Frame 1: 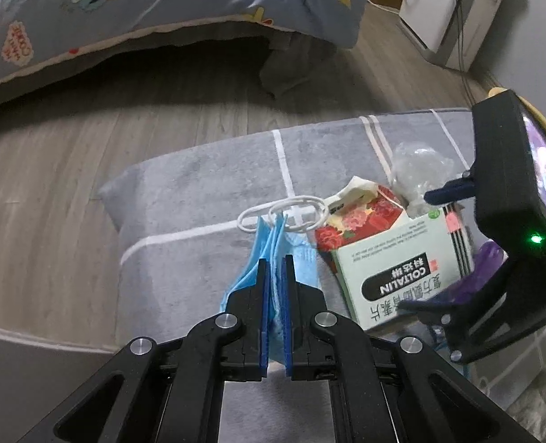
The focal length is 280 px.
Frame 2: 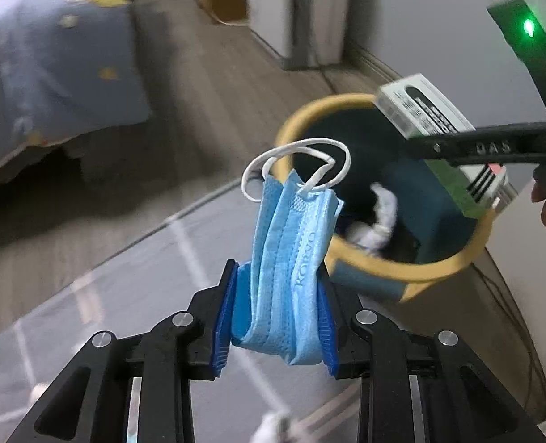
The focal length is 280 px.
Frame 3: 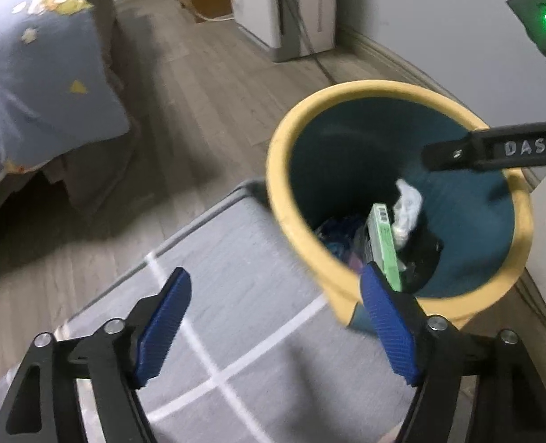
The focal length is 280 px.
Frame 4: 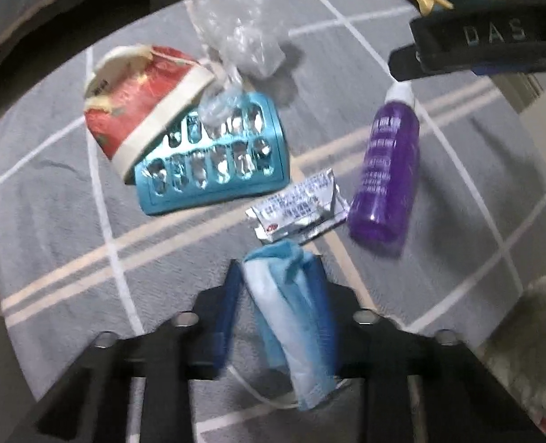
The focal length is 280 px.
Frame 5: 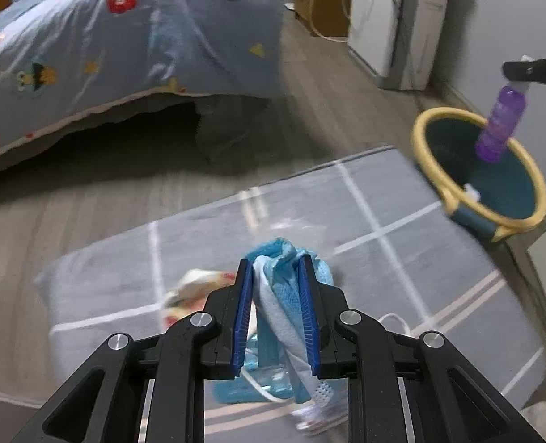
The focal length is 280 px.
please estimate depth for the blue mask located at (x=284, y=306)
about 118 mm
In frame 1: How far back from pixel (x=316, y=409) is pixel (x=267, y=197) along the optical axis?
about 82 mm
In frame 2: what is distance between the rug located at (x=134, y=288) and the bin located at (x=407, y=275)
about 247 mm
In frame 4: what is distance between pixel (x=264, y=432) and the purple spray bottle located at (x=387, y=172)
about 168 mm
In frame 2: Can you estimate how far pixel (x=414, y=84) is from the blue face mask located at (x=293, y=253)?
about 198 mm
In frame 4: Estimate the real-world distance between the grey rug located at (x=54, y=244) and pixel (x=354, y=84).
about 259 mm
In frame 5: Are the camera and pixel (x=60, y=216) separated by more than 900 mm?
no
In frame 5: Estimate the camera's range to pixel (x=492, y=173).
about 404 mm
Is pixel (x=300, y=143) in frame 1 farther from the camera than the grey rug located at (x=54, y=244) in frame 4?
yes
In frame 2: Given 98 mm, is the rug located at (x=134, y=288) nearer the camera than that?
no
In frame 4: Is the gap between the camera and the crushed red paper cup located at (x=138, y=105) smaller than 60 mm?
no
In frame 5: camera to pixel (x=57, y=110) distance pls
about 512 mm
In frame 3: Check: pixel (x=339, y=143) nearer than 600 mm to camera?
yes
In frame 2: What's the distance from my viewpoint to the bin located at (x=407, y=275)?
about 205 mm
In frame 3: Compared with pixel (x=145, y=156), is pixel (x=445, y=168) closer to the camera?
yes
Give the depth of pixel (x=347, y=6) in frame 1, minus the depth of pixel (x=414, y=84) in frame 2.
247 mm
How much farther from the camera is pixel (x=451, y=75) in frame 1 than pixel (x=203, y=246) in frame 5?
517 mm
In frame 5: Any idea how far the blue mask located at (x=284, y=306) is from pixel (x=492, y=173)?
about 526 mm
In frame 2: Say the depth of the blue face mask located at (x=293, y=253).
about 113 mm
